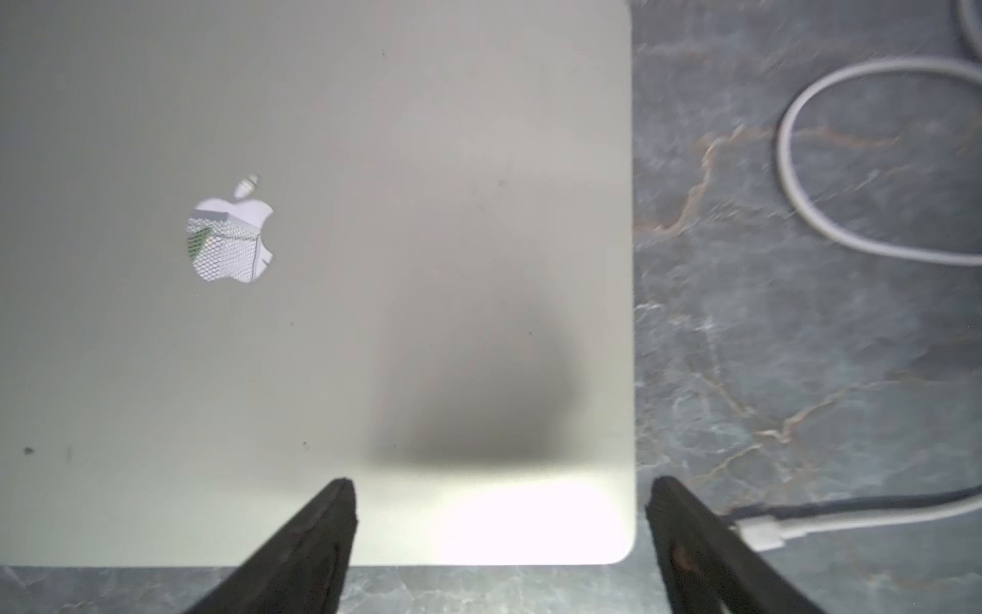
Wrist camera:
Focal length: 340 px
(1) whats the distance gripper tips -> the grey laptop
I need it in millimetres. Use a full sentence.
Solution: The gap from the gripper tips to the grey laptop is around 112 mm.
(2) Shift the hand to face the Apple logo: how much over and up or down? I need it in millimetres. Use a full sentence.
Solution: The planar move that aligns the end effector with the Apple logo is 99 mm to the left and 47 mm up.
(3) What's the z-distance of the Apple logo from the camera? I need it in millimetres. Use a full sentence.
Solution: From the lens, the Apple logo is about 127 mm away.
